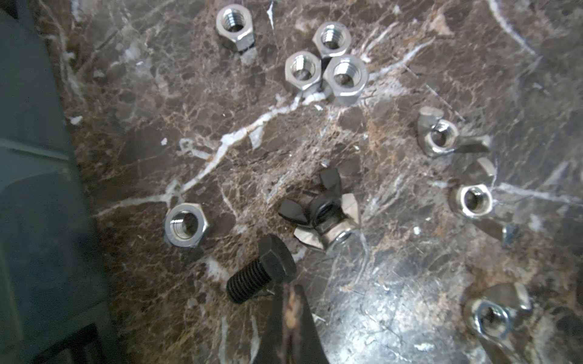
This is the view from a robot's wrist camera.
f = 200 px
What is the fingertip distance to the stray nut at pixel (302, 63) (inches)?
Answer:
Distance is 4.7 in.
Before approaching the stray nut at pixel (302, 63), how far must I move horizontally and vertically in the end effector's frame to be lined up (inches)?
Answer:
It's 0.3 in right and 3.6 in up.
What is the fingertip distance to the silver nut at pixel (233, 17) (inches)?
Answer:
Distance is 6.0 in.
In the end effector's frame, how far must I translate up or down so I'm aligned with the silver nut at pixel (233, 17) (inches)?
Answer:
Move 4.5 in up.
